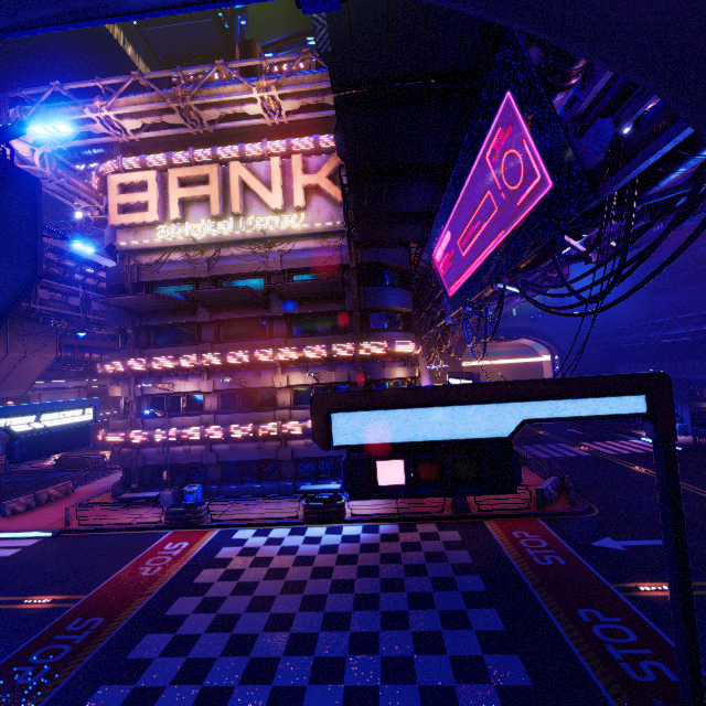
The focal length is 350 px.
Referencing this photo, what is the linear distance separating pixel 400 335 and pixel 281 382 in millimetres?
8446

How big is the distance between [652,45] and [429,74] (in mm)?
8222

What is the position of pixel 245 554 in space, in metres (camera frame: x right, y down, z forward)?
(-4.80, 8.98, 15.74)

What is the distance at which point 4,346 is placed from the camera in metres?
27.4

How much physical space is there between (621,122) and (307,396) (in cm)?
2025

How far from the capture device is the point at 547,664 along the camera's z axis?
9.01 metres

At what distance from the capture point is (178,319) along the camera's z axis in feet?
78.4

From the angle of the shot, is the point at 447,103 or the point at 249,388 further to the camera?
the point at 249,388

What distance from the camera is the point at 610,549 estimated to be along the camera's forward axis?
14148mm

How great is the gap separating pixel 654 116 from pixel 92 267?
3867 centimetres

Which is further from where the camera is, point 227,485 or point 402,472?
point 227,485

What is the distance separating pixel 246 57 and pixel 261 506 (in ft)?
201

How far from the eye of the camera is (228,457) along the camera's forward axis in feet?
75.9

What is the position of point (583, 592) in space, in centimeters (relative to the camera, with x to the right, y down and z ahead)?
(760, 793, 1166)

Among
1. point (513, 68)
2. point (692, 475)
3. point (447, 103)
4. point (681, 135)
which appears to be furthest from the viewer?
point (692, 475)

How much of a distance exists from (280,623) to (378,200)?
17.2 meters

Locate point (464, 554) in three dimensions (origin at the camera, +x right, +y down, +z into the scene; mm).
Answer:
(4612, 8292, 14539)

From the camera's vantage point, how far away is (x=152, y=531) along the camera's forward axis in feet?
62.1

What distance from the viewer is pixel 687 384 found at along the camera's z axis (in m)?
31.5

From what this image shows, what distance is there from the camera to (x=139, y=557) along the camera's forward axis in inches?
633

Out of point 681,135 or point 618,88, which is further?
point 618,88

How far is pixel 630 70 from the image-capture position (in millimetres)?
3486

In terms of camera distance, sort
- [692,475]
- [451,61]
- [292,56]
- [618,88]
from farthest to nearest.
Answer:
[692,475], [292,56], [451,61], [618,88]
